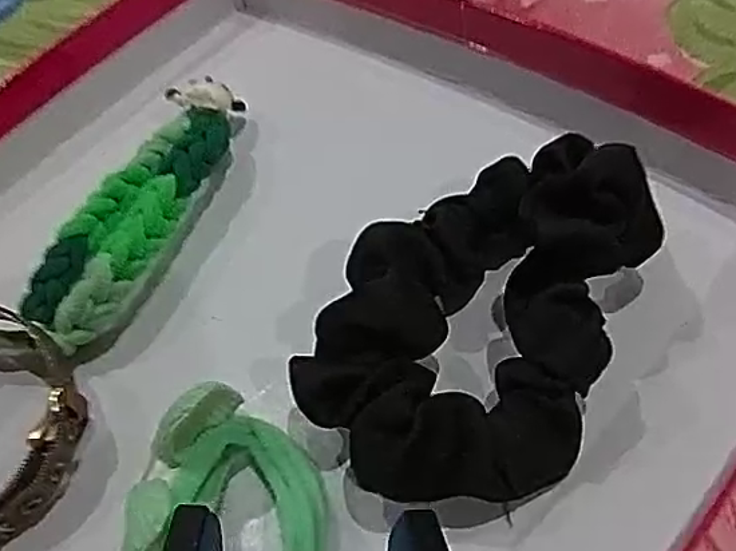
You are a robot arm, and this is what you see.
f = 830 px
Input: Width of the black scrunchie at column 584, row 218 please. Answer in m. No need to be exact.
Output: Around 0.05 m.
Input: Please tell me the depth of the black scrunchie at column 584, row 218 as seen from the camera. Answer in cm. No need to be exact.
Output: Around 15 cm.
